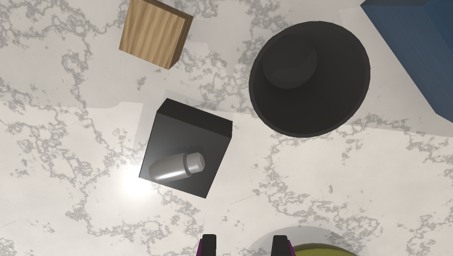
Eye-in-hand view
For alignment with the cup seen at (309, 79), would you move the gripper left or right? It's right for the cup seen at (309, 79).
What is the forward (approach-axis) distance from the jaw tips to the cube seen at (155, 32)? Around 13.1 cm forward.
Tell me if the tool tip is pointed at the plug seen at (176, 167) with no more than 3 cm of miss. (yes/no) No
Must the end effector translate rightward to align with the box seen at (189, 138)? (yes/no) No
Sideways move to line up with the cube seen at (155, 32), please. 6.1 cm left, approximately.
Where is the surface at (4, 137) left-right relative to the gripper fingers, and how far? Estimate: 25.0 cm left.
